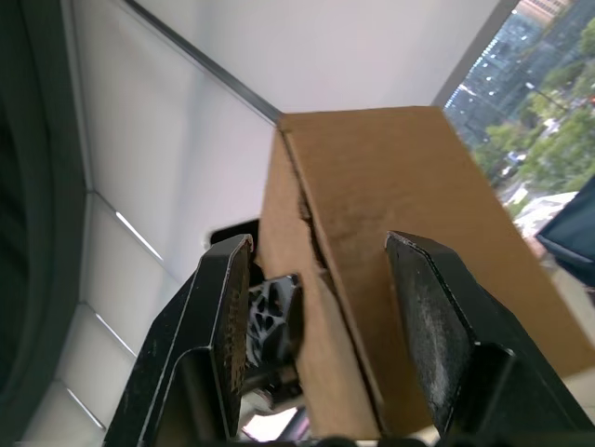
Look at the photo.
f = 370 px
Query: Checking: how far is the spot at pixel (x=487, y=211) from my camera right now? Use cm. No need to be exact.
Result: Approx. 12 centimeters.
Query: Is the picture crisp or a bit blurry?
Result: A bit blurry.
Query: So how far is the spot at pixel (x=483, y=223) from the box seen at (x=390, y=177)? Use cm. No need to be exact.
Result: Approx. 3 centimeters.
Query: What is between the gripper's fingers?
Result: A brown cardboard box.
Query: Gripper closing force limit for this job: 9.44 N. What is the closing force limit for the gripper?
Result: 9.44 N
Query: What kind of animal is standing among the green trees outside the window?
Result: No animal is visible there.
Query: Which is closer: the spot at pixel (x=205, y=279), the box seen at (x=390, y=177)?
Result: The spot at pixel (x=205, y=279).
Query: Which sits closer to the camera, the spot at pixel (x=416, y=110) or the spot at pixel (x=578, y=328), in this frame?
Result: The spot at pixel (x=578, y=328).
